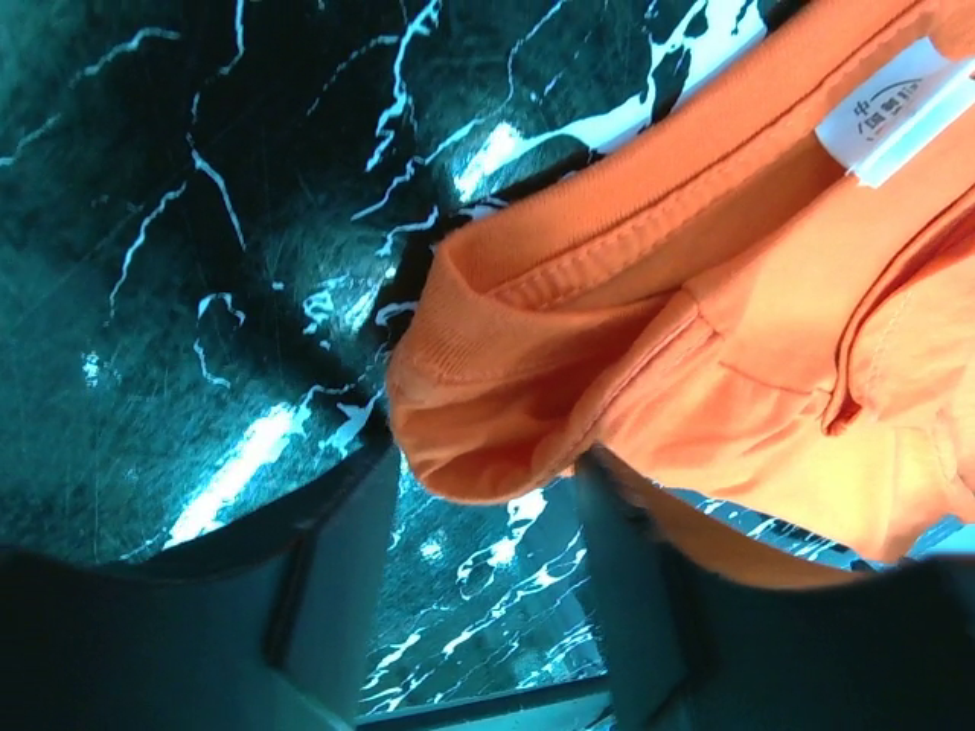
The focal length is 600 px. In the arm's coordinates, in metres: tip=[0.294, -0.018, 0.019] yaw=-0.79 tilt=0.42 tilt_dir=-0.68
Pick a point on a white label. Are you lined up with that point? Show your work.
White label: at (899, 130)
Going straight down, the gripper lands at: (466, 418)
Offset right in the image ≈ 0.082 m
Offset up in the image ≈ 0.073 m
Image right, in the arm's axes = (cos(yaw), sin(yaw)) = (cos(-0.79), sin(-0.79)) = (0.704, -0.710)
Image up, in the arm's axes = (-sin(yaw), cos(yaw)) = (0.710, 0.704)
Move = offset right × image right + offset up × image up = 0.082 × (0.704, -0.710) + 0.073 × (0.710, 0.704) = (0.110, -0.007) m
Target = tip + move = (0.294, -0.018) + (0.110, -0.007) = (0.404, -0.025) m
Distance to move = √(0.110² + (-0.007)²) = 0.110 m
Lined up (within 0.02 m)? 0.110 ≥ 0.02, so no
